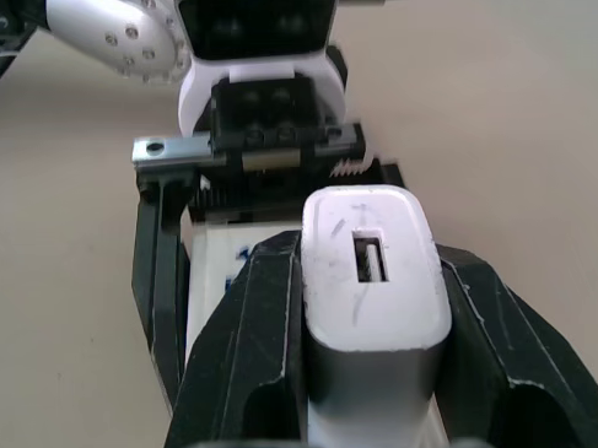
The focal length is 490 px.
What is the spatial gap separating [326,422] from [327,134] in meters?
0.09

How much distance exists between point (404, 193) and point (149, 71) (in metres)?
0.18

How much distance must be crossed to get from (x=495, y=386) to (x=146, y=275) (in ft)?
0.35

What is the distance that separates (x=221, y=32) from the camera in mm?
134

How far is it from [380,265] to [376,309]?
0.01 metres

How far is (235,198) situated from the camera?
16.2 centimetres

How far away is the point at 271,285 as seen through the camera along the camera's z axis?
74mm

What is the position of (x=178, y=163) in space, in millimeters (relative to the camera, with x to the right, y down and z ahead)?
(-35, -18, 143)

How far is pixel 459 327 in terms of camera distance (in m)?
0.07

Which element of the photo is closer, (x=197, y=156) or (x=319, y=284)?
(x=319, y=284)

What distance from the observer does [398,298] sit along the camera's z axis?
0.07 metres

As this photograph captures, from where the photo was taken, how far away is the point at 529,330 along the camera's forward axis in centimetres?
6.5

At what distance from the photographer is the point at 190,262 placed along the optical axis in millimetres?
155

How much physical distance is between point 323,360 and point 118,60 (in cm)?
20.4

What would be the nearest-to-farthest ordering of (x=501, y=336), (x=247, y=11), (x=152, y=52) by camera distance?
(x=501, y=336) → (x=247, y=11) → (x=152, y=52)

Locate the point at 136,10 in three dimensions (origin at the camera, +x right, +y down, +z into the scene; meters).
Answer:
(-0.071, -0.094, 0.211)

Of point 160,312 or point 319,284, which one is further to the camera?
point 160,312

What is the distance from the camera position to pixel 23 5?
0.22 metres

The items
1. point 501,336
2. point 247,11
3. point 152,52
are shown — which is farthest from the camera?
point 152,52

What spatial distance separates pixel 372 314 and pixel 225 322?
22mm

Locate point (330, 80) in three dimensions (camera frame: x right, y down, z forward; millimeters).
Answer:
(11, -48, 161)

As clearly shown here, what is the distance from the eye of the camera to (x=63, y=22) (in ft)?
0.72

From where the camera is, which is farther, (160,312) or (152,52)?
(152,52)
